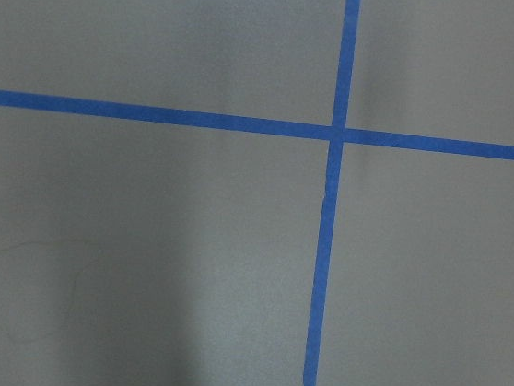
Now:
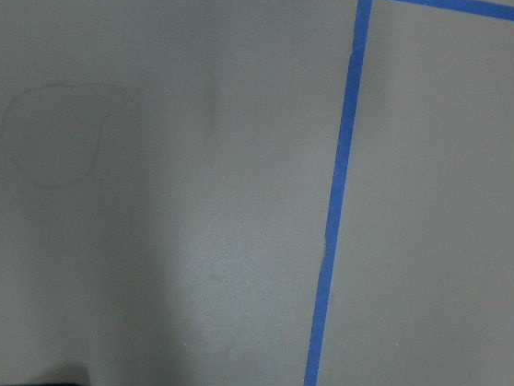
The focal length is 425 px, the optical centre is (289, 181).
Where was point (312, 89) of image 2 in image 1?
[286, 235]
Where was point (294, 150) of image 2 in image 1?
[269, 295]
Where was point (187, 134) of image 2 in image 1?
[160, 284]
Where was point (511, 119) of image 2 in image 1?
[494, 253]
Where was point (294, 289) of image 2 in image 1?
out of view
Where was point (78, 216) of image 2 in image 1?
[51, 370]
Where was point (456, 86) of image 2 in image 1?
[434, 223]
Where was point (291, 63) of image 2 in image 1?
[263, 210]
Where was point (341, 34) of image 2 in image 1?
[313, 180]
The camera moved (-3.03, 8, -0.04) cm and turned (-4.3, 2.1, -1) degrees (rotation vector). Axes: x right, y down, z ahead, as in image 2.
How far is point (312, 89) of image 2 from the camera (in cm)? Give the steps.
In image 1: (286, 235)
Lens distortion: small
Without the rotation = (286, 235) rotated by (4.3, -2.1, 1) degrees = (270, 203)
Shift in y = 203 − 89 = 114 px
Pixels from centre = 203 − 181 = 22 px
Depth = (focal length × move down − pixels from centre × move ahead) / shift = (425 × 8 − 22 × (-0.04)) / 114 = (3400 − (-0.88)) / 114 = 3400.88 / 114 = 29.8 cm
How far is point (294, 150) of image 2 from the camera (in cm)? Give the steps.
In image 1: (269, 295)
Lens distortion: small
Without the rotation = (269, 295) rotated by (4.3, -2.1, 1) degrees = (252, 261)
Shift in y = 261 − 150 = 111 px
Pixels from centre = 261 − 181 = 80 px
Depth = (focal length × move down − pixels from centre × move ahead) / shift = (425 × 8 − 80 × (-0.04)) / 111 = (3400 − (-3.2)) / 111 = 3403.2 / 111 = 30.7 cm
